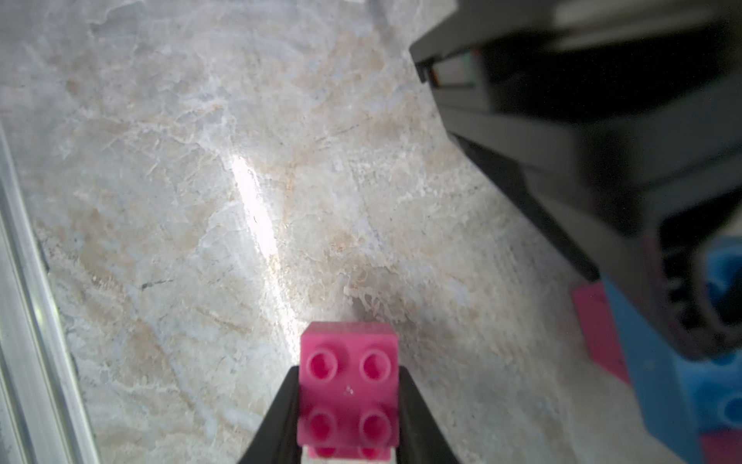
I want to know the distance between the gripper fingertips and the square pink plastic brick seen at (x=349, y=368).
That's about 0.013 m.
